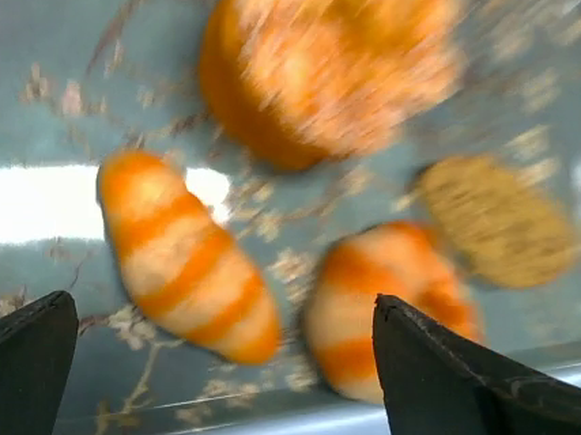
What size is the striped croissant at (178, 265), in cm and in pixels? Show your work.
Physical size: about 12.9 cm
Endpoints: (99, 168), (259, 363)
Apparent size = sqrt((259 - 99)^2 + (363 - 168)^2) = 252 px
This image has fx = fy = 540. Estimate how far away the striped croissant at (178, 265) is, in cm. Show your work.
Distance from the camera = focal length * physical size / apparent size = 540 * 12.9 / 252 = 27.6 cm
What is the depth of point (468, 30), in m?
0.36
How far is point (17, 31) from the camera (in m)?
0.27
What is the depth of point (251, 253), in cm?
30.5
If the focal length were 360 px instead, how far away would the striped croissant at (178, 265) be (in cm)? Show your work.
Distance from the camera = focal length * physical size / apparent size = 360 * 12.9 / 252 = 18.4 cm
